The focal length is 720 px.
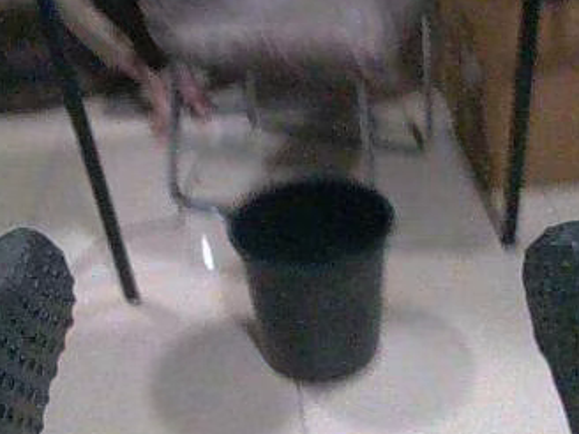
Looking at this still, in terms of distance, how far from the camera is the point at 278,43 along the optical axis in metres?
1.214

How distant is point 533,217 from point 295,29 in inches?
23.07

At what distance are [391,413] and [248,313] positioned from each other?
1.025 ft

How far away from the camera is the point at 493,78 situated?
1.362m

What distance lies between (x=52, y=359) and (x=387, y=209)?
986mm

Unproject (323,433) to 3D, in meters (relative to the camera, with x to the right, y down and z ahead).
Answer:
(0.049, 0.309, 1.047)

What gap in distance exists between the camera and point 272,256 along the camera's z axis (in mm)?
1199

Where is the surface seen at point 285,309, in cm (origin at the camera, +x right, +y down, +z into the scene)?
(-0.6, 13.1, 102.5)

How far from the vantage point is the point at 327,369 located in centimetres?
109.8

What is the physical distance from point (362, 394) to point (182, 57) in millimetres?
664

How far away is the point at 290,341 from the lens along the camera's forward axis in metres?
1.066

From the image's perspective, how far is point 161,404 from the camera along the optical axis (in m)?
1.109

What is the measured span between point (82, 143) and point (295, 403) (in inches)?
20.23

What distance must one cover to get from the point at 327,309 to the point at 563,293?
3.045 feet

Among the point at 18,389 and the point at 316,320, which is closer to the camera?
the point at 18,389

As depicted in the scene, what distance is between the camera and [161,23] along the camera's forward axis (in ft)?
4.241

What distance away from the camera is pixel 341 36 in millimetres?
1174

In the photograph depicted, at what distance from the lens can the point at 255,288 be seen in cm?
104.5

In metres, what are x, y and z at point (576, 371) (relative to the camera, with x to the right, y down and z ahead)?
(0.034, 0.019, 0.090)
